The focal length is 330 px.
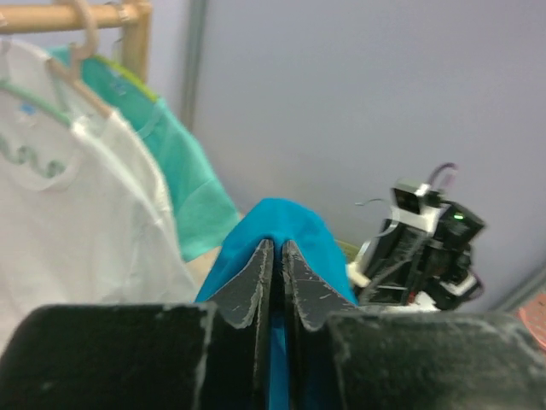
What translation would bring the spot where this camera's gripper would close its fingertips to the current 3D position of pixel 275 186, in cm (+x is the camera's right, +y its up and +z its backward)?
(-0.5, 7.6, -85.7)

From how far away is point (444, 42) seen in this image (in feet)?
2.102

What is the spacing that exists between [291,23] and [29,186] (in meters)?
0.647

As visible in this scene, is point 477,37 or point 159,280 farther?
point 477,37

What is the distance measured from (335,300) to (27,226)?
58.2 centimetres

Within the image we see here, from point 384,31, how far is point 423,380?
789 millimetres

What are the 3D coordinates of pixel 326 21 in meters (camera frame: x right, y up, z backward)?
(0.110, 0.412, -0.743)

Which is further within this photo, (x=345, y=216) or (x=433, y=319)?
(x=345, y=216)

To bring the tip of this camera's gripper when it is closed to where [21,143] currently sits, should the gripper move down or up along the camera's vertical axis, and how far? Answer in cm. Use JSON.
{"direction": "up", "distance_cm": 10.1}

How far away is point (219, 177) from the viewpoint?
111.5 cm

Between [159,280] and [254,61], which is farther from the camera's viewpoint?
[254,61]

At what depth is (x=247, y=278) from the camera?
0.322 ft

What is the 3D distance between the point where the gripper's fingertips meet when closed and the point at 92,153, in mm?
332

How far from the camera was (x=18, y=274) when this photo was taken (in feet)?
1.748

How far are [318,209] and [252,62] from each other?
1.438 ft

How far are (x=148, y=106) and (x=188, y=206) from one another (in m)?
0.164

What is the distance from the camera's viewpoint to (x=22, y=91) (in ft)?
1.265

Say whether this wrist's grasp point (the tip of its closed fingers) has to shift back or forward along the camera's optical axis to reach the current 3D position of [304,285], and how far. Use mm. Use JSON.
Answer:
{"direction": "back", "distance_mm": 56}

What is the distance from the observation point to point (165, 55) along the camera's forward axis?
0.906m

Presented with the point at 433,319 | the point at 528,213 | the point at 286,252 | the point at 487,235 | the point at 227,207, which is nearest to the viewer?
the point at 433,319

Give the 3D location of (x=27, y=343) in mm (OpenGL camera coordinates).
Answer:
(-24, -13, -32)

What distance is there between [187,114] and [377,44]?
0.624 meters

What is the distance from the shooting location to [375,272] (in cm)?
41.5

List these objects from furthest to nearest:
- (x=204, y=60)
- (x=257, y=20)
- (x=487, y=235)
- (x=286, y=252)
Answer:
1. (x=204, y=60)
2. (x=257, y=20)
3. (x=487, y=235)
4. (x=286, y=252)

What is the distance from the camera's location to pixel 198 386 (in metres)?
0.036

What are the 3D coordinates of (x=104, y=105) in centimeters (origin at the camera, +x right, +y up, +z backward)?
(-24.4, 14.1, -46.6)

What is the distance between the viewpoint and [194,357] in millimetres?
35
